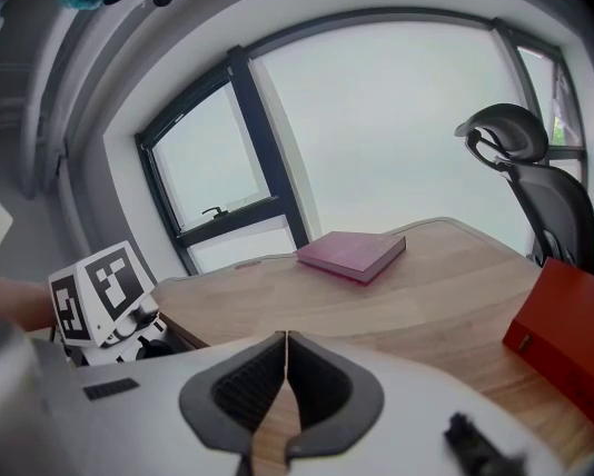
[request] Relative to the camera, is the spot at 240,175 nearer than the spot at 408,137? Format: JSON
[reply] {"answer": false}
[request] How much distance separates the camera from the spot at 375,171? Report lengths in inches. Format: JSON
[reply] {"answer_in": 30.5}
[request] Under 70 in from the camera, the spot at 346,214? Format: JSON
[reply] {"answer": true}
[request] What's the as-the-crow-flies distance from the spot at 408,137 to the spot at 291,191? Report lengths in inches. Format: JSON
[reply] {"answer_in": 25.4}
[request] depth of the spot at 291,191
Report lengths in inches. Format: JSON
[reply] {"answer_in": 31.5}
